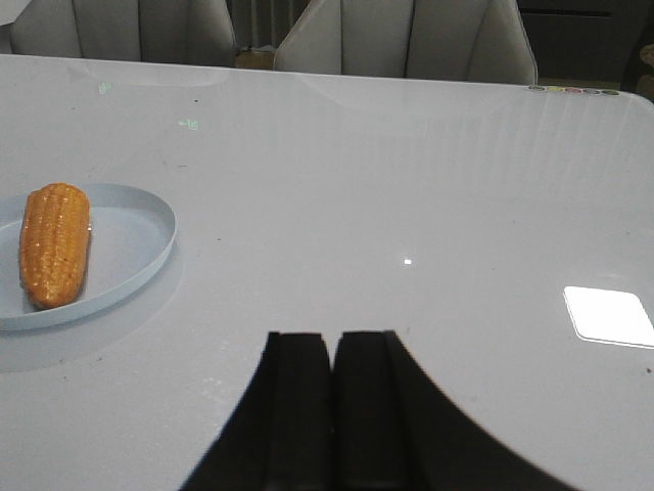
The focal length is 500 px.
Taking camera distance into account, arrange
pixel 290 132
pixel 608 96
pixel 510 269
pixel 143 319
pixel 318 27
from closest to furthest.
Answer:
pixel 143 319, pixel 510 269, pixel 290 132, pixel 608 96, pixel 318 27

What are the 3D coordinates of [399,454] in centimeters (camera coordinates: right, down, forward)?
(1.2, 3.4, 7.8)

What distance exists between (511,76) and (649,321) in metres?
0.64

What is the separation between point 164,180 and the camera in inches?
20.76

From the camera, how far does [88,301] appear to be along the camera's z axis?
336 mm

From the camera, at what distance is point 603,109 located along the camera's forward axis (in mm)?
740

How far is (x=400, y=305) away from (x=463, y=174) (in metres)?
0.24

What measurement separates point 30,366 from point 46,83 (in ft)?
2.06

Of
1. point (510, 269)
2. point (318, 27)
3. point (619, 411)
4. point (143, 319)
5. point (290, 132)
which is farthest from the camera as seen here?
point (318, 27)

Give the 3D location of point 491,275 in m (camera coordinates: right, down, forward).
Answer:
(0.133, 0.033, 0.400)

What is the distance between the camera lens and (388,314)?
359 mm

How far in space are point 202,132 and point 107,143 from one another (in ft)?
0.37

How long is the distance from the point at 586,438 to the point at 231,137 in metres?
0.49

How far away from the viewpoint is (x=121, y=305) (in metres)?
0.36

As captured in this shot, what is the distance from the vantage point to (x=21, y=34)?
3.520 ft

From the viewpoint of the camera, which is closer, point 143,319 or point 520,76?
point 143,319

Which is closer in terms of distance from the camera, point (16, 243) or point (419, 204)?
point (16, 243)

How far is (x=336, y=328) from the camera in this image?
0.35 m

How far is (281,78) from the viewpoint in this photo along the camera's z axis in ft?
2.77

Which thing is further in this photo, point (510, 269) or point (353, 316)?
point (510, 269)

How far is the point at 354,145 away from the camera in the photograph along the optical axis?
615mm

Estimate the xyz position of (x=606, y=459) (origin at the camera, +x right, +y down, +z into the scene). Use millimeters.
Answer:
(150, 119, 268)

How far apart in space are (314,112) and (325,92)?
0.289 feet
